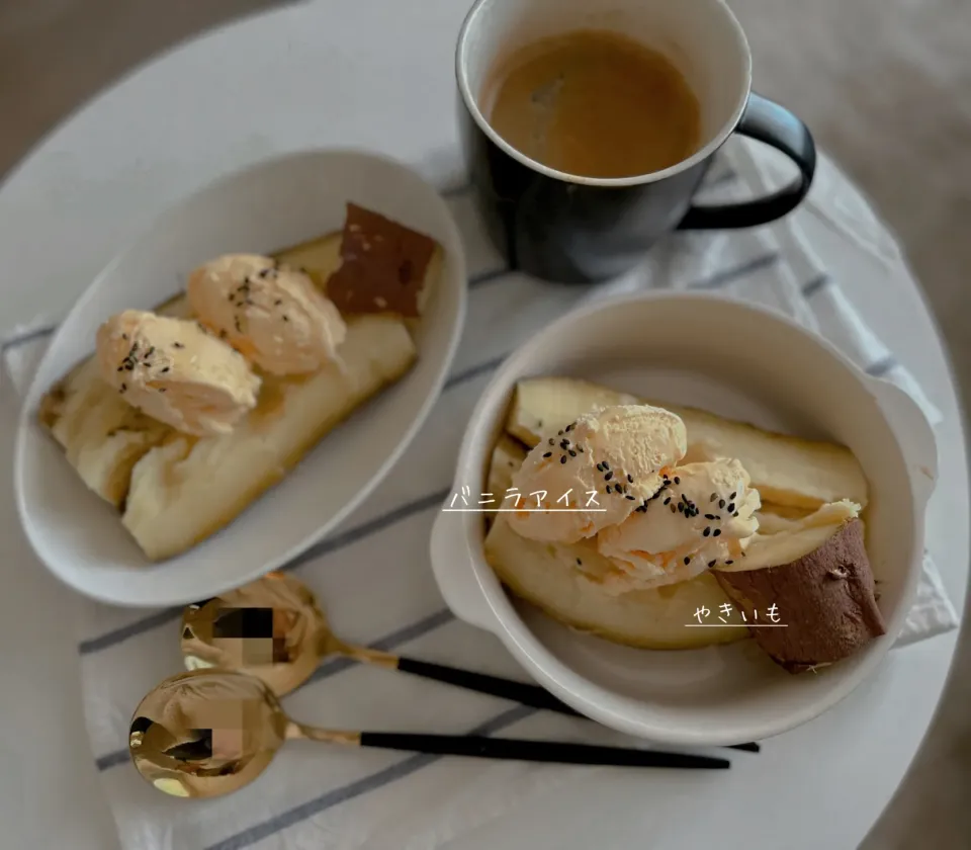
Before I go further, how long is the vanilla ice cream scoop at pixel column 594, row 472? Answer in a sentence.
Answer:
I make the vanilla ice cream scoop at pixel column 594, row 472 about 5.6 cm.
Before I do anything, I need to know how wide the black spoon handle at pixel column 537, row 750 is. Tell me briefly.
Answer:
Best guess: 0.6 cm.
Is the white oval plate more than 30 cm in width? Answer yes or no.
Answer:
No.
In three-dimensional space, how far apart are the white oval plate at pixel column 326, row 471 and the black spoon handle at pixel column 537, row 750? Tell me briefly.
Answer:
Estimated: 11.1 cm.
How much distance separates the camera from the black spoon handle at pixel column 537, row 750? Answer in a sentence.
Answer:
I'd say 37.5 cm.
